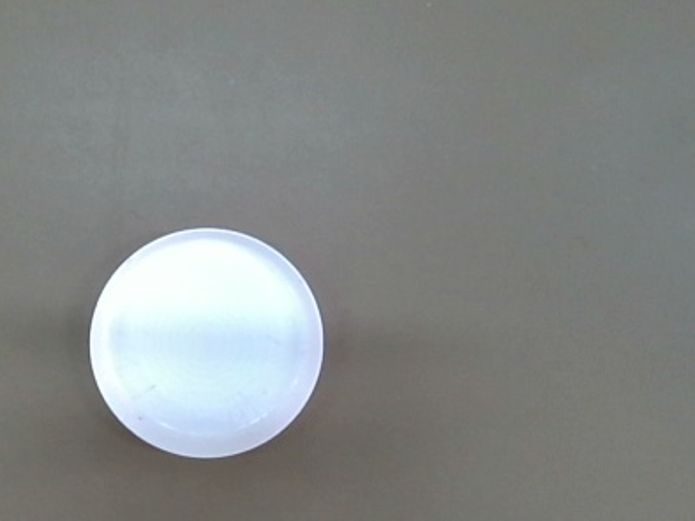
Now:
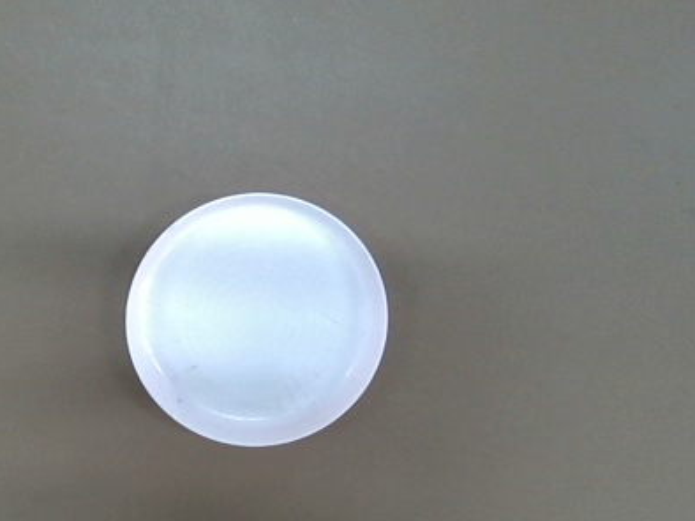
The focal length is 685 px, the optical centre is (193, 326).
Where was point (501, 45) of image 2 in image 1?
[408, 100]
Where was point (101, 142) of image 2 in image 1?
[66, 187]
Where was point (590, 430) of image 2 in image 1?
[510, 435]
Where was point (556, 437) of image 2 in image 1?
[481, 442]
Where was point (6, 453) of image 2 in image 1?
out of view
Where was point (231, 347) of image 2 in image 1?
[186, 367]
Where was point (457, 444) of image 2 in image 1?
[394, 451]
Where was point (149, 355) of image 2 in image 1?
[111, 377]
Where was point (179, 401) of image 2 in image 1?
[139, 419]
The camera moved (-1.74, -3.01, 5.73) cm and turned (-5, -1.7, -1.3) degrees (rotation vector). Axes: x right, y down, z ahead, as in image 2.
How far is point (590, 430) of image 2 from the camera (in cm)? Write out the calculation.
In image 1: (510, 435)
Lens distortion: small
With the camera's turn undone = (510, 435) rotated by (5, 1.7, 1.3) degrees = (530, 383)
Shift in x = 530 − 590 = -60 px
Pixels from centre = 530 − 193 = 337 px
Depth = (focal length × move right − pixels from centre × move ahead) ÷ shift = (685 × (-1.74) − 337 × 5.73) ÷ (-60) = (-1191.9 − 1931.01) ÷ (-60) = -3122.91 ÷ (-60) = 52.0 cm
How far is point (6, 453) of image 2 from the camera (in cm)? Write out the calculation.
In image 1: out of view, so can't triangulate
Estimated depth ≈ 53.6 cm
